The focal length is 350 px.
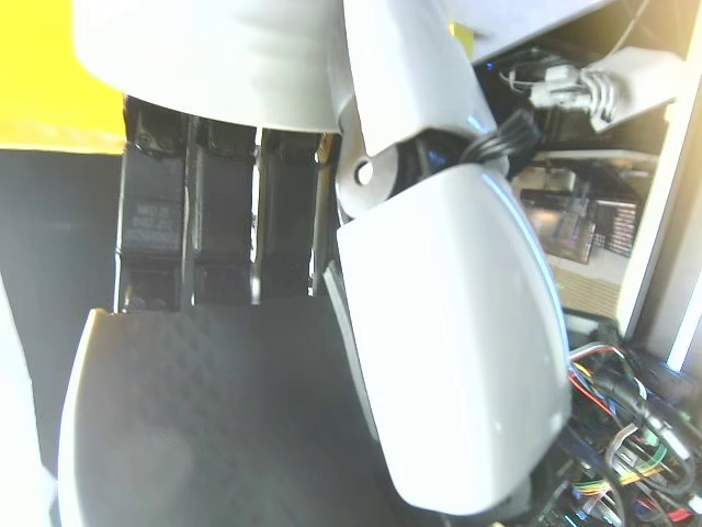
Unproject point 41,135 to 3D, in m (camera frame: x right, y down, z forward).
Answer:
(-0.135, -0.064, 0.143)

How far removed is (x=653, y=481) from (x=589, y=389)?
101mm

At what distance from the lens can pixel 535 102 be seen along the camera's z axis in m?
1.045

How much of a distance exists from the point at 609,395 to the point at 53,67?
1.626ft

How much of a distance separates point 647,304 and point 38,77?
598 millimetres

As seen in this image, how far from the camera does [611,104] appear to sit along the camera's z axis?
3.002ft

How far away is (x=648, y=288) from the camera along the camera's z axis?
426 millimetres

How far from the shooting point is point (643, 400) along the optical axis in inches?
12.50

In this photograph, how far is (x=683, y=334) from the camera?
1.272 feet

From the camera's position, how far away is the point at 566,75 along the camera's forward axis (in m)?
0.892

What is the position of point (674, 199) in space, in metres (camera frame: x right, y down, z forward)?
(0.387, -0.101, 0.400)

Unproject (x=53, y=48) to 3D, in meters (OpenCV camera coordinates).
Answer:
(-0.143, -0.111, 0.155)

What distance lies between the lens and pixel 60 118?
156 mm

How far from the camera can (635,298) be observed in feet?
1.441

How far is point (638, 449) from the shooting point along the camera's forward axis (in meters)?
0.334
